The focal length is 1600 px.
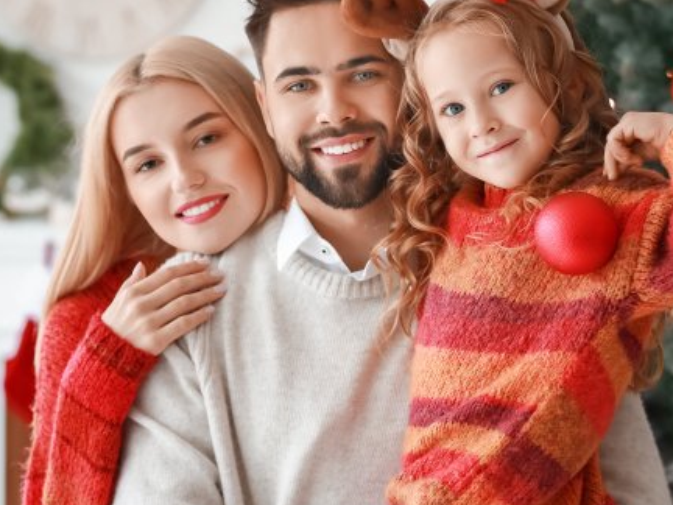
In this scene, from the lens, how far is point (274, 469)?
170 cm

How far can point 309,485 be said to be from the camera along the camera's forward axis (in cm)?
168

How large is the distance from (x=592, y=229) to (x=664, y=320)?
0.25 meters

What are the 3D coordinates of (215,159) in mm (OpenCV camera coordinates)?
(-137, -105, 1804)

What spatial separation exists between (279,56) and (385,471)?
1.49 ft

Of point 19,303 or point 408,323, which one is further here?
point 19,303

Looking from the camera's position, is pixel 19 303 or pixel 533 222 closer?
pixel 533 222

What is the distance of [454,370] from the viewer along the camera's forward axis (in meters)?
1.55

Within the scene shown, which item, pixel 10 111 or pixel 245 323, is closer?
pixel 245 323

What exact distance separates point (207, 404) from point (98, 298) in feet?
0.83

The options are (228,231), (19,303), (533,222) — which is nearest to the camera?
(533,222)

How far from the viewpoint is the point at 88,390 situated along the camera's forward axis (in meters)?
1.68

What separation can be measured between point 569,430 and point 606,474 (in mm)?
189

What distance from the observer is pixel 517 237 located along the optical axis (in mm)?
1545

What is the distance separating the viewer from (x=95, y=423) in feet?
5.52

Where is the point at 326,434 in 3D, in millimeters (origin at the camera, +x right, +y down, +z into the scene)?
(-11, 191, 1681)

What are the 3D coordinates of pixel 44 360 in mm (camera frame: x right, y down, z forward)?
(-339, 126, 1841)

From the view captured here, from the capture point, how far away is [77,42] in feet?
14.3

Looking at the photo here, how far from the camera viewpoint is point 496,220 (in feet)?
5.16

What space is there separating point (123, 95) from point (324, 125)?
288mm

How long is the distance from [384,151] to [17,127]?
113 inches

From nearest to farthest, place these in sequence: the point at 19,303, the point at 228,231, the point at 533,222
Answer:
the point at 533,222 → the point at 228,231 → the point at 19,303

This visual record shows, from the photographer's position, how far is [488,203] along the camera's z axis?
161 cm
